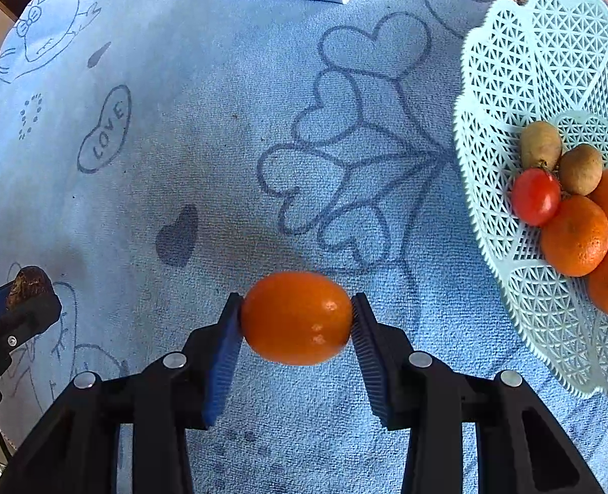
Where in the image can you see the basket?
(566, 60)

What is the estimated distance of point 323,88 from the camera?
167mm

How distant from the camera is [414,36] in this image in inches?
6.21

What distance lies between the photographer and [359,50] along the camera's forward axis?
0.538 feet

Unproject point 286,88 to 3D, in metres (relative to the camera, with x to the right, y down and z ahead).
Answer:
(-0.010, -0.097, 0.173)

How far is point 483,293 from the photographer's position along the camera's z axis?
0.13m

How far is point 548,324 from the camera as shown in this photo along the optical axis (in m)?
0.10

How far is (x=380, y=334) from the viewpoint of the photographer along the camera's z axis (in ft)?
0.30

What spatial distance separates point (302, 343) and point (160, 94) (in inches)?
8.06

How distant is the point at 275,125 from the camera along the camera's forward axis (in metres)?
0.17

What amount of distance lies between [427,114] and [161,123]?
0.17 meters

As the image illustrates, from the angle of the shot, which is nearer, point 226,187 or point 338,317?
point 338,317

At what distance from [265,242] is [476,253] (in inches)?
4.25

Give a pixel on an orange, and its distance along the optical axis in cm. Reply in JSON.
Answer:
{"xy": [297, 319], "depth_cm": 10.0}

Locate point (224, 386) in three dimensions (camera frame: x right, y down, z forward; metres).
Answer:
(-0.022, 0.040, 0.081)

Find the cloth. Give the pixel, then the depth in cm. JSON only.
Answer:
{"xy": [207, 105], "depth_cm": 18.4}

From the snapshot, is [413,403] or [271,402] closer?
[413,403]

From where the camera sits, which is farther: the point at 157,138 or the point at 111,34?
the point at 111,34

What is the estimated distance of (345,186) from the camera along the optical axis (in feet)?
0.51

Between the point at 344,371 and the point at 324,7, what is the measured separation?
233 mm
